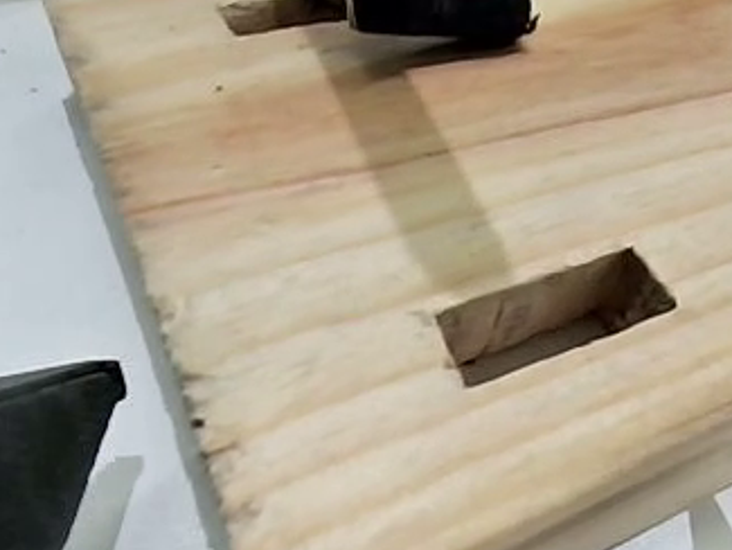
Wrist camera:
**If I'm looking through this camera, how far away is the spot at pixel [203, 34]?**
Around 0.156 meters.

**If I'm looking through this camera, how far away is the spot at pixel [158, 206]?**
Around 0.114 meters.

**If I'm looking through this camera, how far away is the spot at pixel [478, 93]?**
Around 0.141 meters.

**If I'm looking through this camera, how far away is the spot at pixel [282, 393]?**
Around 0.089 meters.

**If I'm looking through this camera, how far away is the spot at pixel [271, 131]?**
Around 0.131 meters.

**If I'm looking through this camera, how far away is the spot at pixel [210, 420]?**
Around 0.087 meters.

